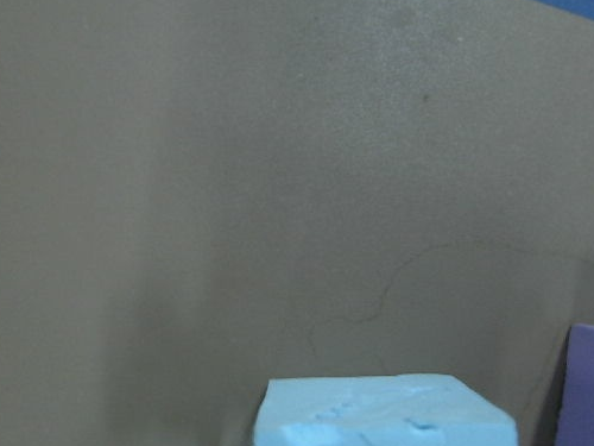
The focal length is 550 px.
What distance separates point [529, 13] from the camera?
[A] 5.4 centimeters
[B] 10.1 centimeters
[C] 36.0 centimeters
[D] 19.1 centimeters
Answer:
D
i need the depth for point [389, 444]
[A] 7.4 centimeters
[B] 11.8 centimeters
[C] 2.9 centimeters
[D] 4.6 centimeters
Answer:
B
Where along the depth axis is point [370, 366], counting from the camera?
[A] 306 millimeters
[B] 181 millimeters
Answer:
B
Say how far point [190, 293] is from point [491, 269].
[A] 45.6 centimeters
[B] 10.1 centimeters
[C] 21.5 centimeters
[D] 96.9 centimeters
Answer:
B
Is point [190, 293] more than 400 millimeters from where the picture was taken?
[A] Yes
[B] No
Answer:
B
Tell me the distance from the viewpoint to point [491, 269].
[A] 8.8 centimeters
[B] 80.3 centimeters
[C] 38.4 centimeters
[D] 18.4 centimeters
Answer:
D
